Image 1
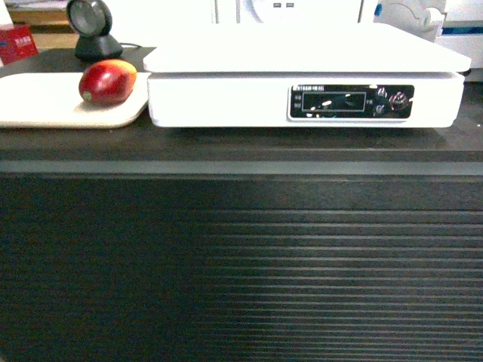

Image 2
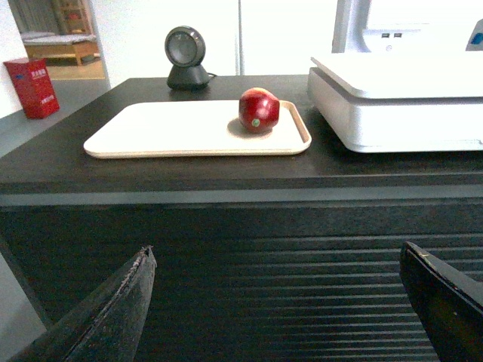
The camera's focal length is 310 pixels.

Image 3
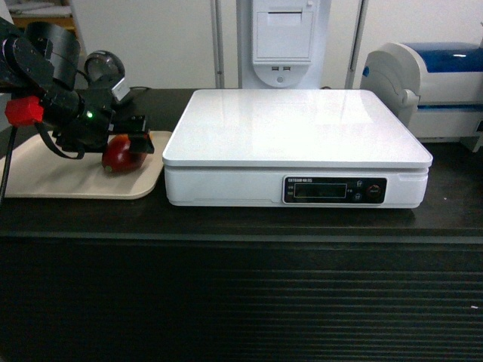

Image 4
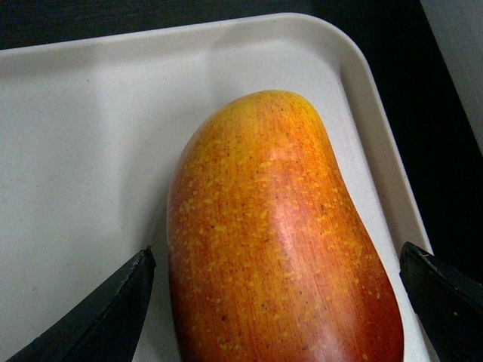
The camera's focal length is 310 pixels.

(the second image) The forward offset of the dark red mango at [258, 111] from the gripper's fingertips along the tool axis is 34.2 cm.
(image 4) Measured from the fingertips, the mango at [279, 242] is 3.2 cm away.
